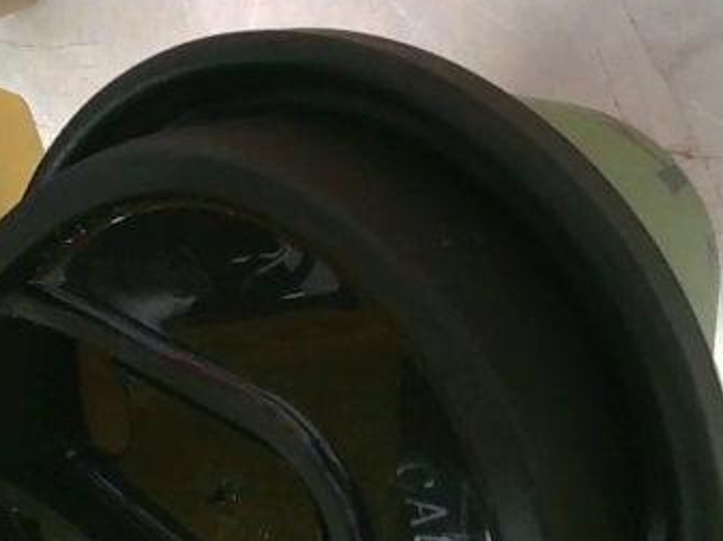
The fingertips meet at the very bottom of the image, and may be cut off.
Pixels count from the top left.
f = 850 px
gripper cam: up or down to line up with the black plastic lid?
up
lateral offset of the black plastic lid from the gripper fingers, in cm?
0.5 cm to the left
